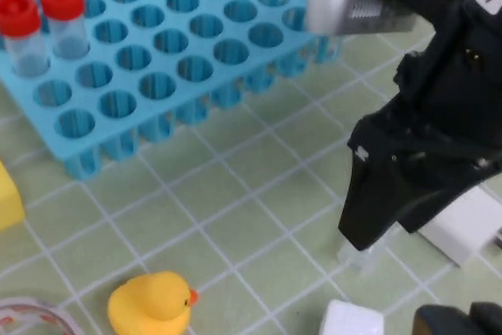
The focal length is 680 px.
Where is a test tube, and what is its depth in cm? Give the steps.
Position in the image: (62, 0)
Edge pixels: (48, 20), (83, 13)
Apparent span = √((83 − 48)² + (20 − 13)²) = 36 px
True span ≈ 2.4 cm
Distance = focal length × true span / apparent span = 680 × 2.4 / 36 = 45.3 cm
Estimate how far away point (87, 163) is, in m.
0.48
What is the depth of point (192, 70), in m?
0.51
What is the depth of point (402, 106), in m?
0.36
